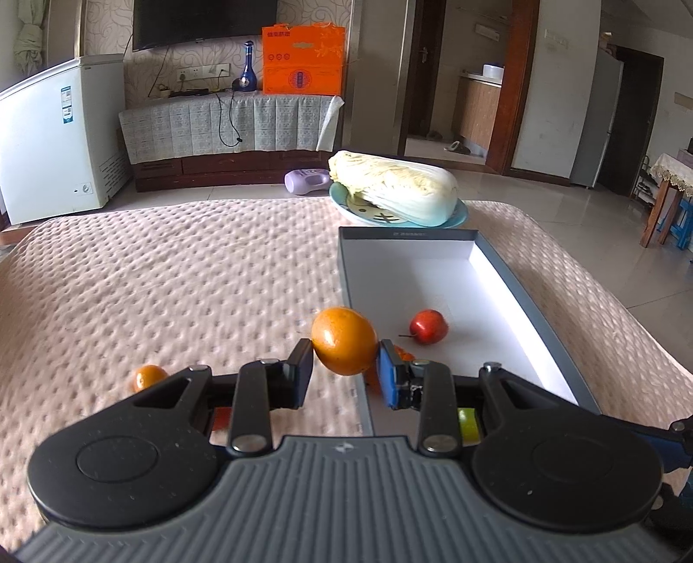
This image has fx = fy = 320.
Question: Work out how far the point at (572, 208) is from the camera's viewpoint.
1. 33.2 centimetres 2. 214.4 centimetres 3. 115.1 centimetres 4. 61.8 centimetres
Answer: 2. 214.4 centimetres

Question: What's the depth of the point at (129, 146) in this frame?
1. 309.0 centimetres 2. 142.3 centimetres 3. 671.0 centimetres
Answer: 2. 142.3 centimetres

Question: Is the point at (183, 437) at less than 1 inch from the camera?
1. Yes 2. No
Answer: 2. No

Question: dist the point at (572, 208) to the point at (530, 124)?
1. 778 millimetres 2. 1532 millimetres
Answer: 1. 778 millimetres

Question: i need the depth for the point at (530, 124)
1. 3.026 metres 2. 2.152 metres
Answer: 2. 2.152 metres

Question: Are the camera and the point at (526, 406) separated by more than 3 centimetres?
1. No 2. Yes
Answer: 2. Yes

